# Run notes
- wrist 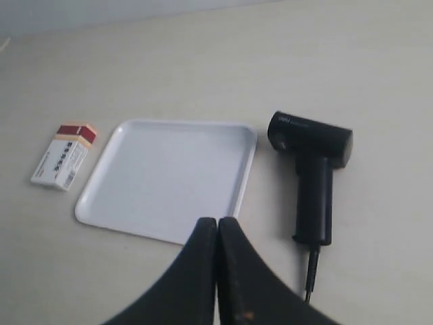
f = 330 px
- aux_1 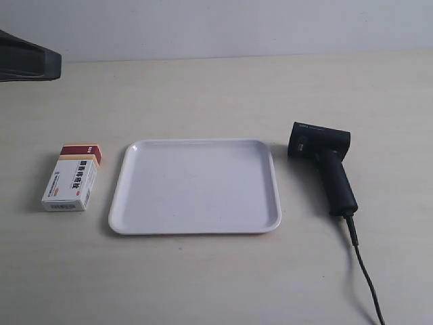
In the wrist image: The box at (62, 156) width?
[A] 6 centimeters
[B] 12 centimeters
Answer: A
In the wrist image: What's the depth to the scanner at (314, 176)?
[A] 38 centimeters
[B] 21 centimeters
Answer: A
